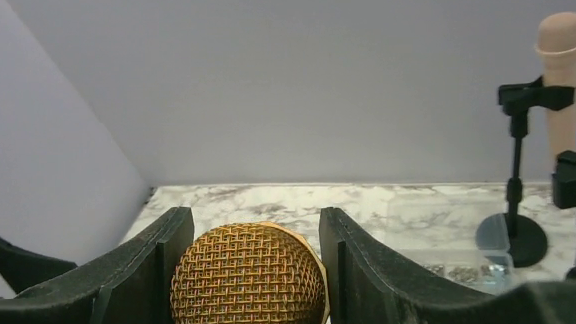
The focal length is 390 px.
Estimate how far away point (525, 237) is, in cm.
66.1
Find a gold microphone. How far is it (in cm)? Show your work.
Pixel: (249, 295)
Endpoints: (171, 304), (327, 296)
Apparent size = √((327 - 171)² + (304 - 296)²) = 156 px
Real size ≈ 4.5 cm
Depth = focal length × real size / apparent size = 390 × 4.5 / 156 = 11.2 cm
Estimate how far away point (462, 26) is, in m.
0.61
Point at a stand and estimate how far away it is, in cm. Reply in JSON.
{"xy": [516, 98], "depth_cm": 49.4}
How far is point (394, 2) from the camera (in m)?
0.61
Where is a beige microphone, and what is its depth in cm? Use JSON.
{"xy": [563, 38], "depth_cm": 43.2}
